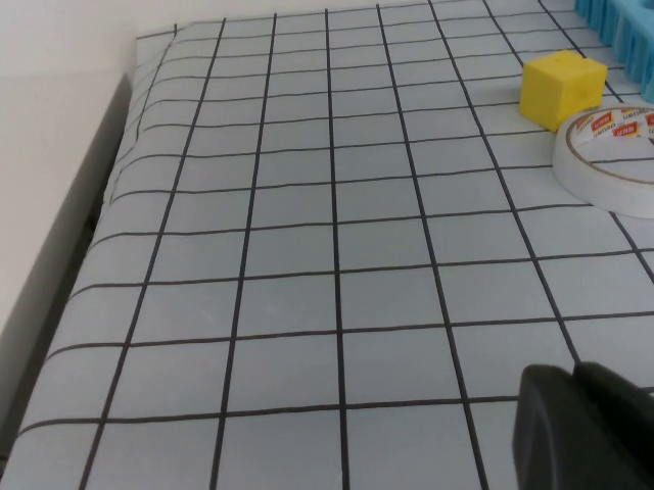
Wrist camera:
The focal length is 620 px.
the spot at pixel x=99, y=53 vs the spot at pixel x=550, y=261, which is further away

spot at pixel x=99, y=53

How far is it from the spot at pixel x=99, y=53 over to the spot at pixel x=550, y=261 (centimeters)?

55.0

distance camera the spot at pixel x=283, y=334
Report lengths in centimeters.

29.3

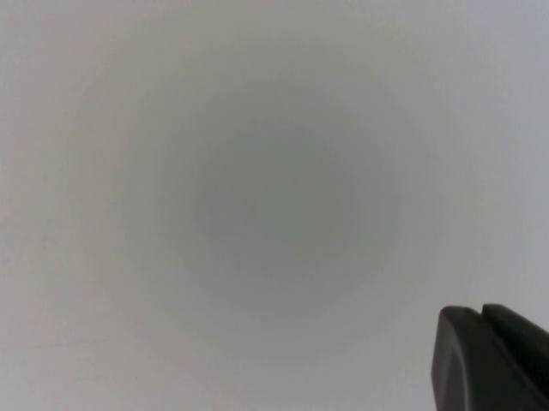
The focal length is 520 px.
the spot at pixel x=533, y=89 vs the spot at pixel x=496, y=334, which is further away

spot at pixel x=533, y=89

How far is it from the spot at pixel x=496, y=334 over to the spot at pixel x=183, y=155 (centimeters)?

40.8

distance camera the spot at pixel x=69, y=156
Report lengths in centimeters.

48.0

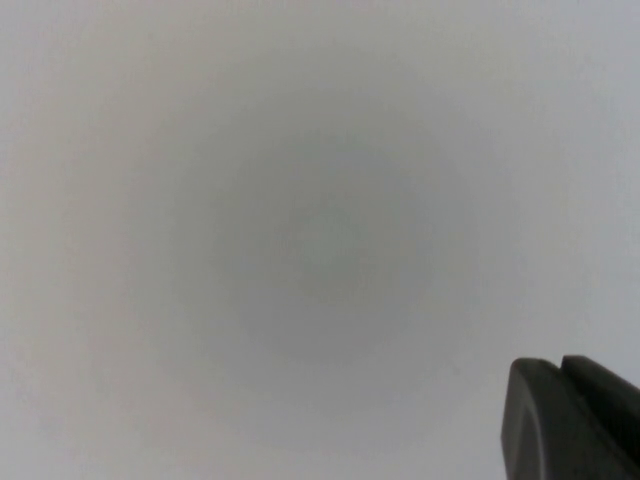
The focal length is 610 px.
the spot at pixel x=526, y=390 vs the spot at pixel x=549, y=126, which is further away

spot at pixel x=549, y=126

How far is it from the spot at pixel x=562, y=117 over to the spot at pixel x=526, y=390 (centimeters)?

21.7

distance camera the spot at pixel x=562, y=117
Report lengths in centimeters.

28.7

